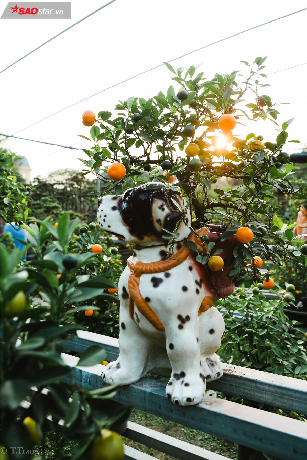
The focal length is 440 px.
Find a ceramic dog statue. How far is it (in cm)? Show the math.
Position in the image: (165, 293)
Endpoints: (147, 184), (184, 403)
Size in pixels = sqrt((184 - 147)^2 + (403 - 184)^2) = 222 px
Actual size ≈ 49.0 cm
Distance from the camera = focal length * actual size / size in pixels = 440 * 49.0 / 222 = 97.1 cm
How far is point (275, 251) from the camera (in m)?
1.030
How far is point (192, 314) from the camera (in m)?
0.955
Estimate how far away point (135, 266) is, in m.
0.995
